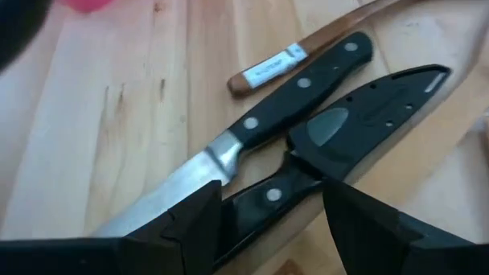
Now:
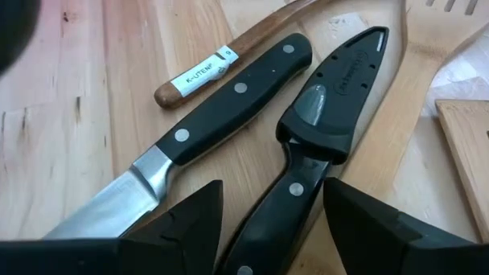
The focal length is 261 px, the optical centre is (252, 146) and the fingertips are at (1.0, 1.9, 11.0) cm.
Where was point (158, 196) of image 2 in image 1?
[229, 175]
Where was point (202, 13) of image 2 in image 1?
[274, 9]
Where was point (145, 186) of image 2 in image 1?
[217, 166]
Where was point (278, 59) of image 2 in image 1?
[340, 56]
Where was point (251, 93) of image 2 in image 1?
[314, 88]
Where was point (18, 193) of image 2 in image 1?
[115, 153]
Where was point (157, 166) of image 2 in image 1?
[226, 148]
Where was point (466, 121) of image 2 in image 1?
out of view
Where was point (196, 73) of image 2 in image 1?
[265, 68]
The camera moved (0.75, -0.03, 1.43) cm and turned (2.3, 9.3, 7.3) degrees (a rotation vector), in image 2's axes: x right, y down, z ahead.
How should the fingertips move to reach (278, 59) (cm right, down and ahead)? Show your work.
Same point in image 1: (340, 56)
Lens distortion: small
Without the rotation = (340, 56) rotated by (-2.3, -9.3, -7.3) degrees = (283, 63)
Disparity in x = 283 - 278 = 5 px, too small to triangulate
Estimated depth ≈ 13.5 cm
Right of the camera = (x - centre x) * depth / focal length = (278 - 252) * 13.5 / 261 = 1.3 cm
Down from the camera = (y - centre y) * depth / focal length = (59 - 146) * 13.5 / 261 = -4.5 cm
Offset = (right, down, depth) - fingertips = (1.3, -4.5, 13.5) - (1.0, 1.9, 11.0) = (0.3, -6.4, 2.5) cm
Would the fingertips close on that exact spot? no
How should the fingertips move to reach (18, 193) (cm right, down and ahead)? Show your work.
Same point in image 1: (115, 153)
Lens distortion: small
Without the rotation = (115, 153) rotated by (-2.3, -9.3, -7.3) degrees = (58, 187)
Disparity in x = 58 - 18 = 40 px
Pixels from centre = 58 - 252 = -194 px
Depth = (focal length * move right - pixels from centre * move ahead) / disparity = (261 * 0.75 - (-194) * 1.43) / 40 = (195.75 - (-277.42)) / 40 = 473.17 / 40 = 11.8 cm
Right of the camera = (x - centre x) * depth / focal length = (18 - 252) * 11.8 / 261 = -10.6 cm
Down from the camera = (y - centre y) * depth / focal length = (193 - 146) * 11.8 / 261 = 2.1 cm
Offset = (right, down, depth) - fingertips = (-10.6, 2.1, 11.8) - (1.0, 1.9, 11.0) = (-11.6, 0.2, 0.8) cm
Would the fingertips close on that exact spot? no
